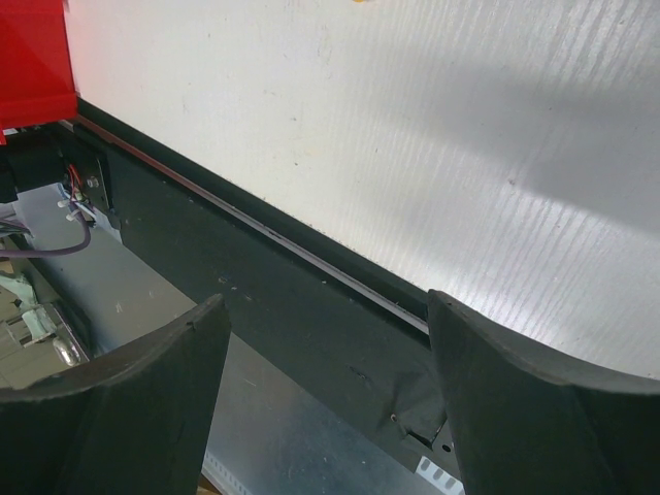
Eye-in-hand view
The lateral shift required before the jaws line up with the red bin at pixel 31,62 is 27.5 cm left.
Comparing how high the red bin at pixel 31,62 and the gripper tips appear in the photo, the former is higher.
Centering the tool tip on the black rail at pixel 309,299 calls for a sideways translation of 1.5 cm left.
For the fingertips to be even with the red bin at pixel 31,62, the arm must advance 28.7 cm.
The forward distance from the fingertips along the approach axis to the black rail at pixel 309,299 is 8.8 cm.
